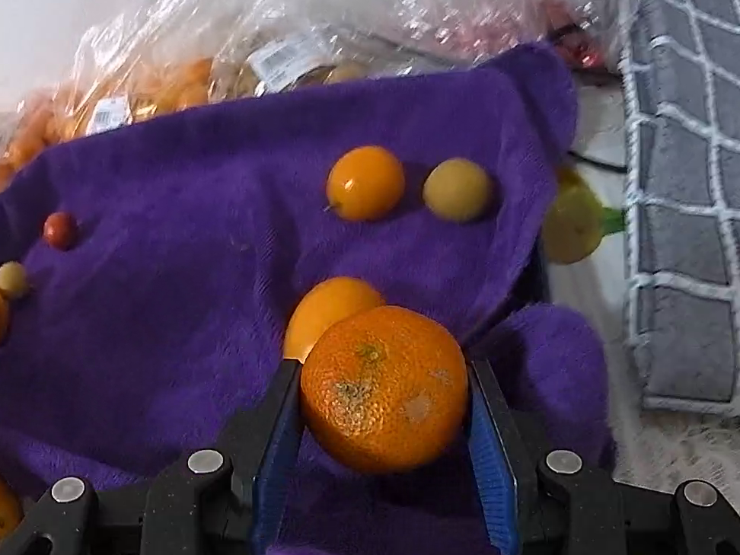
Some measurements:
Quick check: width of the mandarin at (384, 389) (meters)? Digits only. 0.038
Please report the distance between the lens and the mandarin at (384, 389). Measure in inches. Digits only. 3.8
